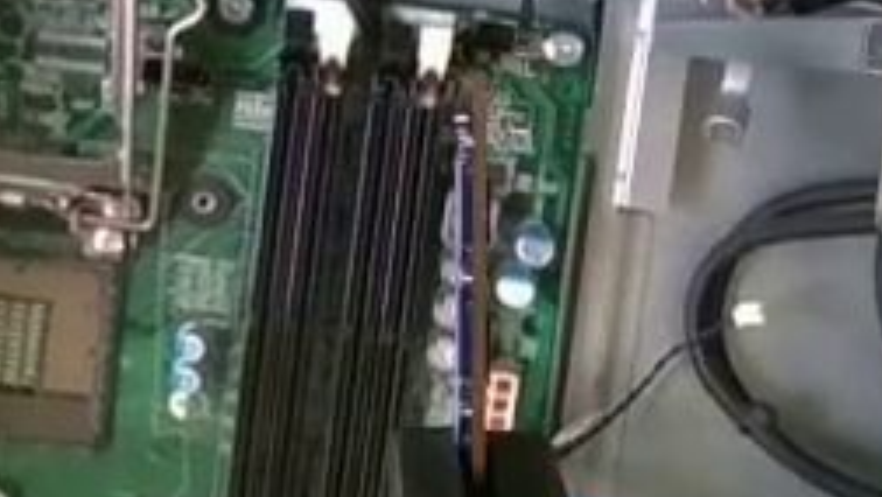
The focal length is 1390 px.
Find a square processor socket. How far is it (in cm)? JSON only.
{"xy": [19, 362], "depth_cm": 30.4}
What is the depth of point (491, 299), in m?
0.299
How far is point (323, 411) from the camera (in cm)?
29.9
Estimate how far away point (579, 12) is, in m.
0.308
